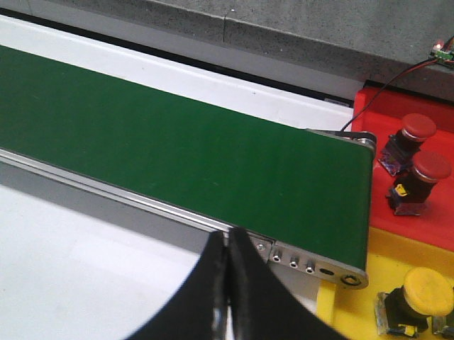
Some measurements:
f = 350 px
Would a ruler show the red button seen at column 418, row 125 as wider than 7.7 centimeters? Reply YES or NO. NO
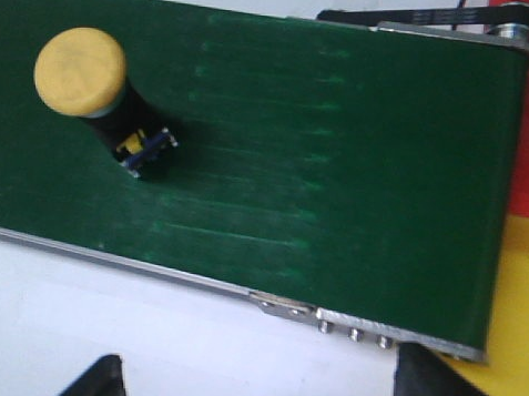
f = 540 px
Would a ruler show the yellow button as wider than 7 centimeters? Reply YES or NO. NO
